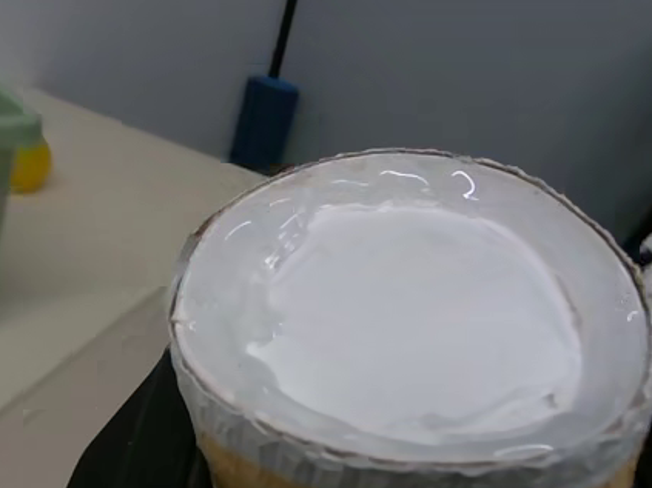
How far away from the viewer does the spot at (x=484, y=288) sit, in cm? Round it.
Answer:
7 cm
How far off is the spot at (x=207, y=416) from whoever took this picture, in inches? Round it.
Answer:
2 in
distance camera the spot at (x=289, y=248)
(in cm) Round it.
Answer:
7 cm
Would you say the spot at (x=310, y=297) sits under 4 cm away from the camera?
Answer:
No
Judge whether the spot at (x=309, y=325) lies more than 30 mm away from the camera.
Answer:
Yes
